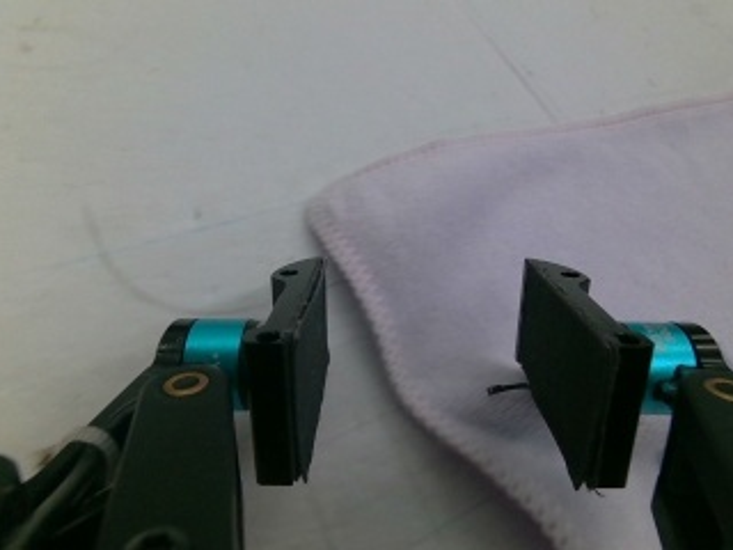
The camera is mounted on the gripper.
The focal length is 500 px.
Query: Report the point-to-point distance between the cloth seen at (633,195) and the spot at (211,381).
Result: Approx. 0.146m
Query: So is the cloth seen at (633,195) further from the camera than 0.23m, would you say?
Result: Nope
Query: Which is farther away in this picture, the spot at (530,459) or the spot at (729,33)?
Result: The spot at (729,33)
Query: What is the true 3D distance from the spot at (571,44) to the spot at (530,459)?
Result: Approx. 0.170m
